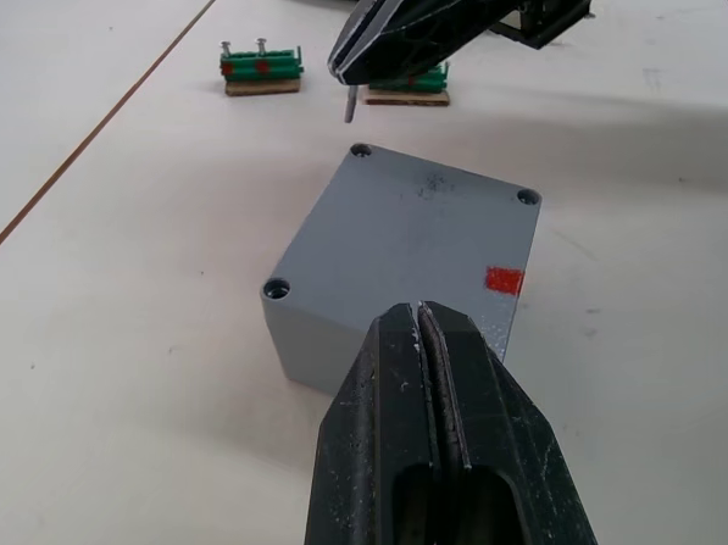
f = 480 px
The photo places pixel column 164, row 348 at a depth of 7.4 in.
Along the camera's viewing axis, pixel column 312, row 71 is 12.0 in out.
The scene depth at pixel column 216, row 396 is 6.9 in.
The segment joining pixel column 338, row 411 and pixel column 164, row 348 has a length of 5.6 in.
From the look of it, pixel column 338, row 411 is 2.7 in from the camera.
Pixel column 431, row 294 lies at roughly 5.4 in from the camera.
